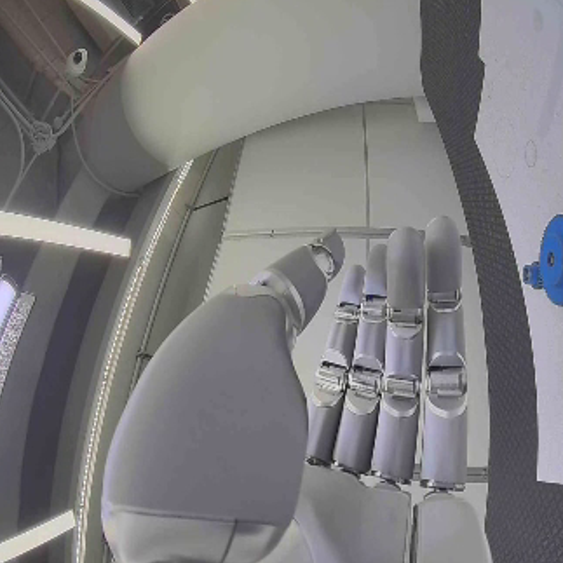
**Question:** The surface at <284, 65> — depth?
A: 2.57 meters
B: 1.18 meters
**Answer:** B: 1.18 meters

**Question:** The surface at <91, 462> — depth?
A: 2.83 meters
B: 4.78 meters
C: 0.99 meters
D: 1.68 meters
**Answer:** C: 0.99 meters

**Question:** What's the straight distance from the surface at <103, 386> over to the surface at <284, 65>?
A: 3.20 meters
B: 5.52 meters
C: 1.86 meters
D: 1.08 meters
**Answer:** C: 1.86 meters

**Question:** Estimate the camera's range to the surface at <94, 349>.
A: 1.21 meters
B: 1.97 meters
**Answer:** A: 1.21 meters

